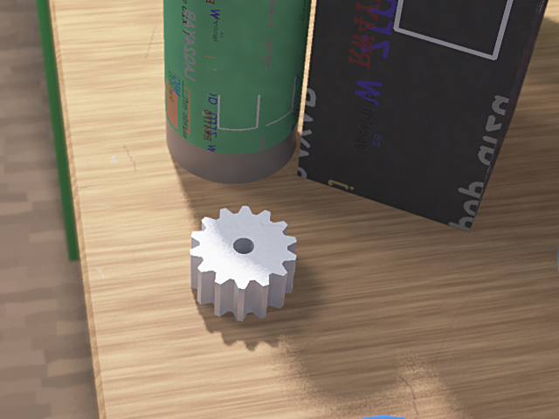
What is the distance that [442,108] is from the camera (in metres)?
0.339

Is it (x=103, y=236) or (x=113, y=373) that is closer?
(x=113, y=373)

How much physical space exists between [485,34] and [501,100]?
24mm

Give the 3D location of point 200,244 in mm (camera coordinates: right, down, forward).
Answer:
(-25, 11, 341)

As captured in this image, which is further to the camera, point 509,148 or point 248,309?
point 509,148

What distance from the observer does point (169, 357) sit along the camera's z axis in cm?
33.2

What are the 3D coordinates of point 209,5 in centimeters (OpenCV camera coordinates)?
(-2.1, -6.2, 32.6)

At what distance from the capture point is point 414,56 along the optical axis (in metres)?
0.329

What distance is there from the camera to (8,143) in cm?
127.1

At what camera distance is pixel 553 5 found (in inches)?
18.31

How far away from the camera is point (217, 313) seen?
1.125 feet

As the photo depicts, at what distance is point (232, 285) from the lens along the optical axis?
0.335m

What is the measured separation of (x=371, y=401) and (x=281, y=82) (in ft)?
0.351

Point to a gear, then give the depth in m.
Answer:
(242,263), 0.337 m

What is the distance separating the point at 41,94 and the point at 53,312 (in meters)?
0.336

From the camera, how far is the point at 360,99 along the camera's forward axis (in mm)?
350

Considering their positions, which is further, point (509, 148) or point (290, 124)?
point (509, 148)

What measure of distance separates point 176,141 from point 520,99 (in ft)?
0.454
